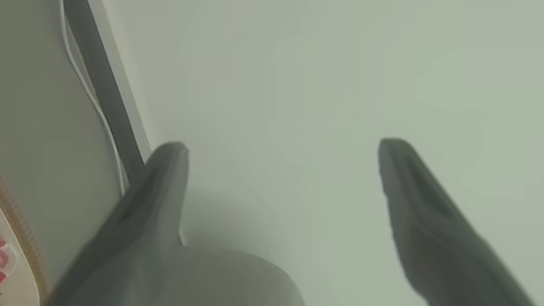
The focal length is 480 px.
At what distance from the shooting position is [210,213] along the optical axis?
0.936 metres

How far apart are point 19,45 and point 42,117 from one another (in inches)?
4.18

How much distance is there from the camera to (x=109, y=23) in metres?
0.730

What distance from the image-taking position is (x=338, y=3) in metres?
0.636

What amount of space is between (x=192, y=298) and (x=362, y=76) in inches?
16.40

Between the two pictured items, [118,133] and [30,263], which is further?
[118,133]

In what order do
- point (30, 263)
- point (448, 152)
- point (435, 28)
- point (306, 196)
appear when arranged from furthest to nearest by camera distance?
1. point (306, 196)
2. point (448, 152)
3. point (435, 28)
4. point (30, 263)

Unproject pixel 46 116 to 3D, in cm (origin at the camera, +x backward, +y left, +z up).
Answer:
(-69.6, 32.6, 5.4)

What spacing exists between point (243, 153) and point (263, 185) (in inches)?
2.92

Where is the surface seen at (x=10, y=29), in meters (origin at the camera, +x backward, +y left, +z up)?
(-0.623, 0.344, 0.163)

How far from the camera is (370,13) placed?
63.2 cm

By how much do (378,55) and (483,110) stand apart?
0.576 ft

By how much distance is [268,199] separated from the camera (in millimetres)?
880

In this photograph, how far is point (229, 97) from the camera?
76.7cm

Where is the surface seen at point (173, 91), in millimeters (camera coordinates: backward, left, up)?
(-785, 161, 102)

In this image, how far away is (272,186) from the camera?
2.810 feet

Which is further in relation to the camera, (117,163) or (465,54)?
(117,163)

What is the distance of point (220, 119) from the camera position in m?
0.797

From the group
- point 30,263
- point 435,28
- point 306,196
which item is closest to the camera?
point 30,263

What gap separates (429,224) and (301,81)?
0.653 m

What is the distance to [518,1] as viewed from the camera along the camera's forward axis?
1.900ft

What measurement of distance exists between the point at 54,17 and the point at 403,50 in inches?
20.27

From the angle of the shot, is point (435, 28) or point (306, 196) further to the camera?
point (306, 196)
